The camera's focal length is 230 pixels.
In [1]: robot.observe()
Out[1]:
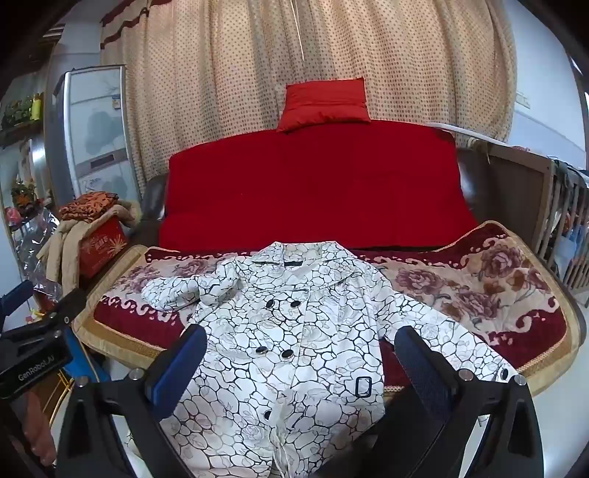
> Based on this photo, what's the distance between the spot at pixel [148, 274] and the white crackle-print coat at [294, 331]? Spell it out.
seventy centimetres
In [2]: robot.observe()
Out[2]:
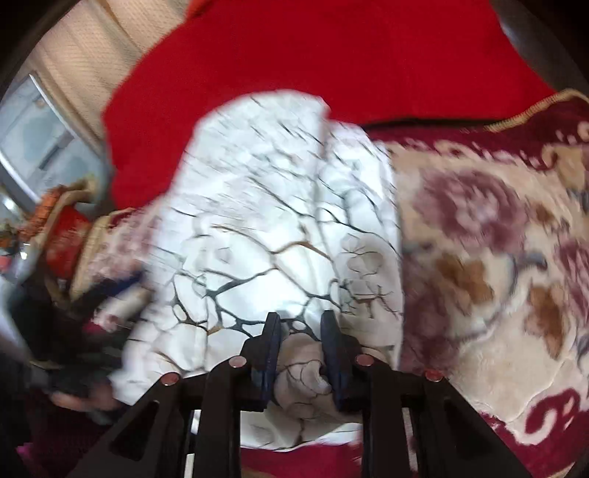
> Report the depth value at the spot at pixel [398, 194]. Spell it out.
twenty-three centimetres
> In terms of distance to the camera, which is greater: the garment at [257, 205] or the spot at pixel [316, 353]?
the garment at [257, 205]
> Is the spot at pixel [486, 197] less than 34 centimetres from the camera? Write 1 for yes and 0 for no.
1
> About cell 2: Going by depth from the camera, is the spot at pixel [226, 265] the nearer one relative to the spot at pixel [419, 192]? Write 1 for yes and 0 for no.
1
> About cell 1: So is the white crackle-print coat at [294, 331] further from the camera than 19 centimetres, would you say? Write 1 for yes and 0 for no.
1
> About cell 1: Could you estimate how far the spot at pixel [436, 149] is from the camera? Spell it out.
seventy-five centimetres
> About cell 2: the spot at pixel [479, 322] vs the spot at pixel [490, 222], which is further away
the spot at pixel [490, 222]
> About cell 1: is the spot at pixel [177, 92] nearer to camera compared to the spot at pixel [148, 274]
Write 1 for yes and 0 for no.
0
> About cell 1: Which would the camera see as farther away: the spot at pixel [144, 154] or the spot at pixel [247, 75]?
the spot at pixel [144, 154]
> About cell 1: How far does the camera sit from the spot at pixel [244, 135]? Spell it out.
ninety-six centimetres
